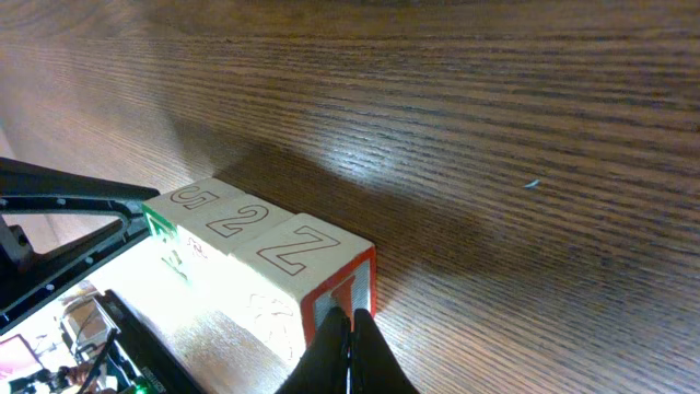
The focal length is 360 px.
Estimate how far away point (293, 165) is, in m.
0.114
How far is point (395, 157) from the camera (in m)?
0.087
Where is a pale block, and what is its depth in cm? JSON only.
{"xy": [310, 262], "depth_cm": 9.3}
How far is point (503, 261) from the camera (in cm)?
7.8
